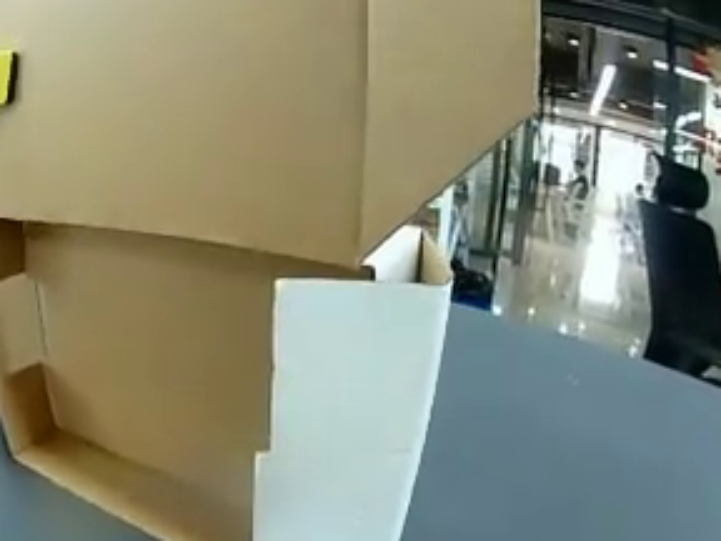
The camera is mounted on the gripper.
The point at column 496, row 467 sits 0.280 meters from the camera.
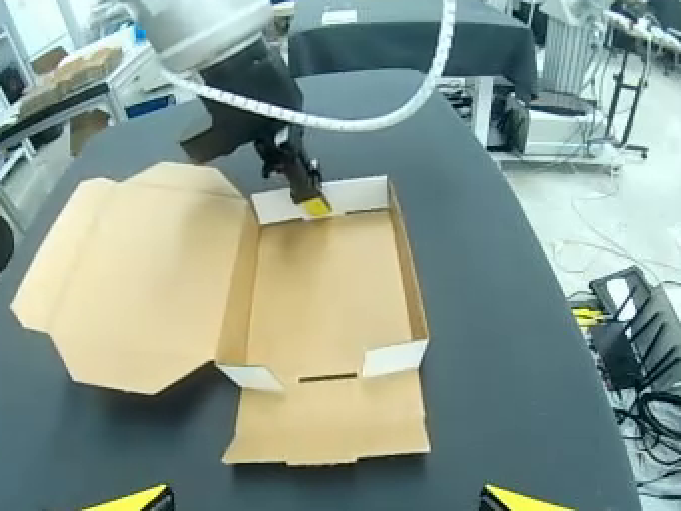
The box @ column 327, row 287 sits 0.382 meters from the camera.
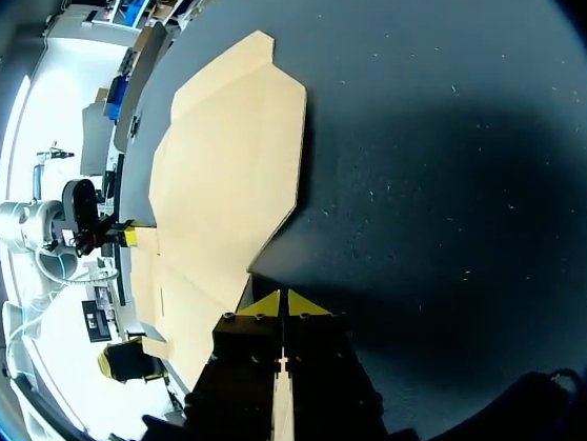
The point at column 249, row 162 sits 0.131 meters from the camera.
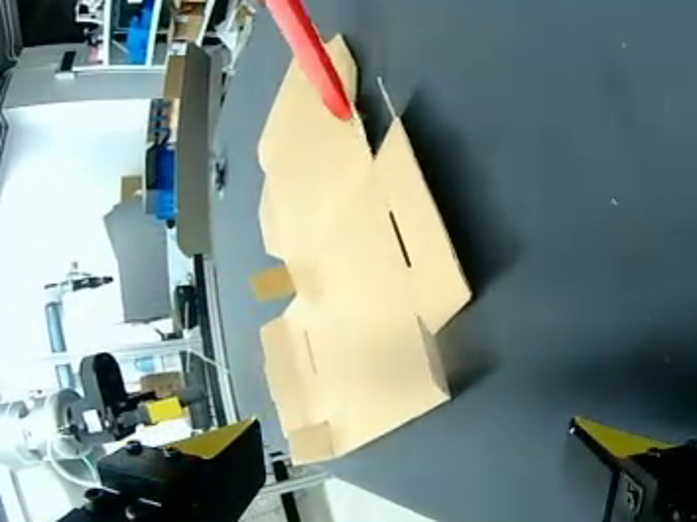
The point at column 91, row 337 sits 2.710 meters from the camera.
